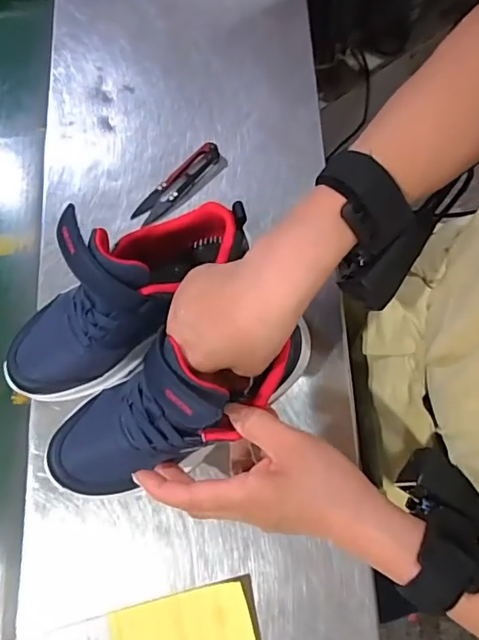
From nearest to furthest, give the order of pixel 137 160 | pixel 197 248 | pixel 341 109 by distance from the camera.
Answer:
pixel 197 248 < pixel 137 160 < pixel 341 109

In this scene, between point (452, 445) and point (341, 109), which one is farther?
point (341, 109)

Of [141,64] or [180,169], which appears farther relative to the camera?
[141,64]

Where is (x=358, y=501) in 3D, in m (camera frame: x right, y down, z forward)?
(0.069, 0.104, 0.301)

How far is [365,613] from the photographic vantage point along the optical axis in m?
0.398

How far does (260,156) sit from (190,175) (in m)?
0.074

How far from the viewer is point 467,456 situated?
321 millimetres

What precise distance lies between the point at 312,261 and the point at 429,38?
965 mm

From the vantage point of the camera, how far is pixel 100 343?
376 millimetres

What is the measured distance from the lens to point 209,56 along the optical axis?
0.547 meters

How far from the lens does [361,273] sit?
0.335 meters

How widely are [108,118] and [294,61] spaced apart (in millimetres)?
200

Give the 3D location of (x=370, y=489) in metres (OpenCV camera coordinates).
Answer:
(0.077, 0.099, 0.307)

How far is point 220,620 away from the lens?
38.5 centimetres

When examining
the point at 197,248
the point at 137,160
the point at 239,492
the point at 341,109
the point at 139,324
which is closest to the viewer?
the point at 239,492

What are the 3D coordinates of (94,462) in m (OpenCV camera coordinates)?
(-0.105, 0.103, 0.377)

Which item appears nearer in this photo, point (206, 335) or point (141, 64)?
point (206, 335)

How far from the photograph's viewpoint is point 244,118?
51.9 cm

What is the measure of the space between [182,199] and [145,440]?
0.230 metres

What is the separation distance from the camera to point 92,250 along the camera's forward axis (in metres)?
0.341

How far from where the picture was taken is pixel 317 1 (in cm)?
85.7

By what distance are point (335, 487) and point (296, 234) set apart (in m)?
0.149

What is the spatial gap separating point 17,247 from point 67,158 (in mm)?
101
